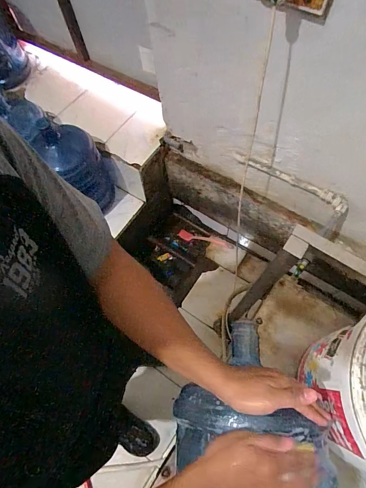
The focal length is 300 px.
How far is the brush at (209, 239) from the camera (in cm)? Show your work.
Edge pixels: (177, 234), (232, 246)
Physical size parallel to the image plane ≈ 32.0 cm
Size in pixels = √((232 − 177)² + (246 − 234)²) = 56 px
Depth = focal length × physical size ÷ size in pixels = 300 × 32.0 ÷ 56 = 171.4 cm
